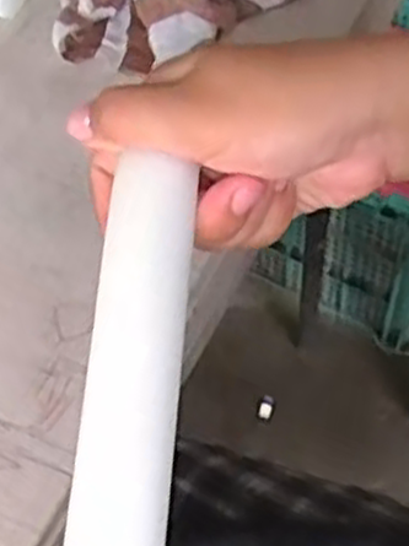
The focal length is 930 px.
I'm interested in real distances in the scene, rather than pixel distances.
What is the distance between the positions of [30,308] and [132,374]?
0.121 metres

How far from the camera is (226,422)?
1.182 m

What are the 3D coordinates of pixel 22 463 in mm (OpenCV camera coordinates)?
(-67, 70, 350)

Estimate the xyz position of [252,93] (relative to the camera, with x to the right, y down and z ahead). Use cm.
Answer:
(1.5, -5.7, 29.5)

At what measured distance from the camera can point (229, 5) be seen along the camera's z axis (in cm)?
48.0

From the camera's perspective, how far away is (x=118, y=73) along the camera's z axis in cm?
47.5

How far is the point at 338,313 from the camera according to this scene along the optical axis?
49.32 inches

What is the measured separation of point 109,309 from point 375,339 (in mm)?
966

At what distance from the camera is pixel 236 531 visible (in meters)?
0.513

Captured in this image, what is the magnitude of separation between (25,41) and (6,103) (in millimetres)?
46

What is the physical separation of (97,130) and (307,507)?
0.299m

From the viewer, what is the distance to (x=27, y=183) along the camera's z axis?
0.436m

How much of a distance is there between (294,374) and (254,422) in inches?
3.16

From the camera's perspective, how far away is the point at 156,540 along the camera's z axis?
268 millimetres

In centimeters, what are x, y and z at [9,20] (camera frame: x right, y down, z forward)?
(-10.7, -13.9, 50.6)

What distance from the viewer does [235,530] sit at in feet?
1.686

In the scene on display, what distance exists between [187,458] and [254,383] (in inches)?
25.34

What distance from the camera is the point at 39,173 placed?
439 mm
